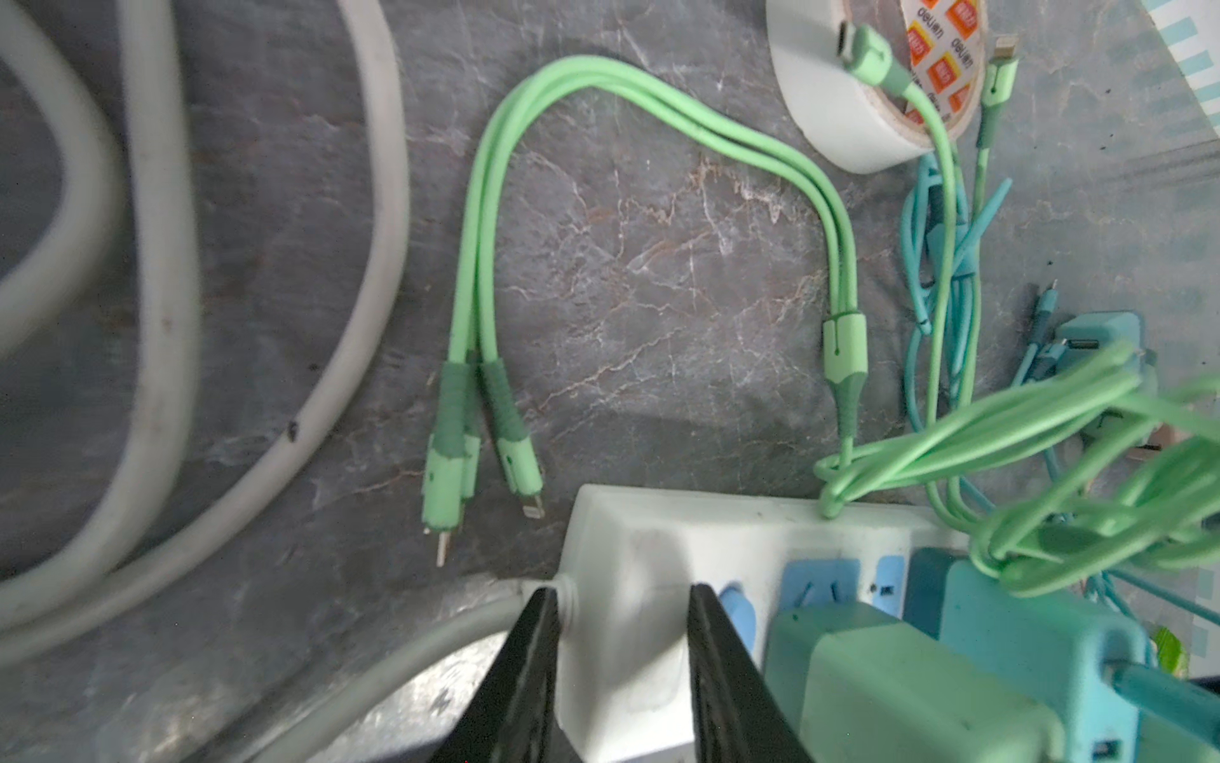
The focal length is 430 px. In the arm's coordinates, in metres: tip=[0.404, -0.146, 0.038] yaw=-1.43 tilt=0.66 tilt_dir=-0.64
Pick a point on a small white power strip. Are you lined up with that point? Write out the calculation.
Small white power strip: pixel (650, 542)
Spot straight below the gripper: (616, 611)
Gap right in the picture ≈ 0.005 m
Gap up in the picture ≈ 0.015 m
Picture right, in the arm's axes = (cos(yaw), sin(yaw)) = (cos(-1.43), sin(-1.43)) = (0.140, -0.990)
Picture up, in the arm's axes = (-sin(yaw), cos(yaw)) = (0.990, 0.140)
Move = gap right * picture right + gap up * picture up = 0.005 * (0.140, -0.990) + 0.015 * (0.990, 0.140) = (0.016, -0.003) m
New position = tip + move = (0.404, -0.146) + (0.016, -0.003) = (0.420, -0.149) m
Length of the move = sqrt(0.016^2 + (-0.003)^2) = 0.016 m
Lined up (within 0.02 m)? 0.016 < 0.02, so yes
